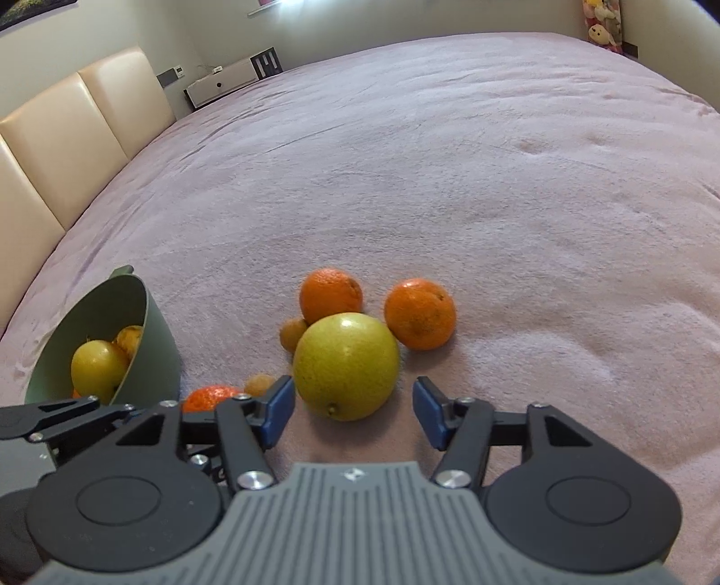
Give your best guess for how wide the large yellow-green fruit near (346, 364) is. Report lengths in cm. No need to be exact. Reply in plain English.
A gripper closing on the large yellow-green fruit near (346, 364) needs an opening of about 6 cm.
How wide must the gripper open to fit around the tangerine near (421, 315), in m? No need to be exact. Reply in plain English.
The tangerine near (421, 315) is roughly 0.04 m across.
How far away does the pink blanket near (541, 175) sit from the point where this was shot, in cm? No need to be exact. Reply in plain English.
The pink blanket near (541, 175) lies at roughly 29 cm from the camera.
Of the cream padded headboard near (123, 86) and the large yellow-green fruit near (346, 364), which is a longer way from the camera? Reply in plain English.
Out of the cream padded headboard near (123, 86) and the large yellow-green fruit near (346, 364), the one further from the camera is the cream padded headboard.
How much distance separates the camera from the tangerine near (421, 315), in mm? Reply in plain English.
The z-distance from the camera to the tangerine near (421, 315) is 198 mm.
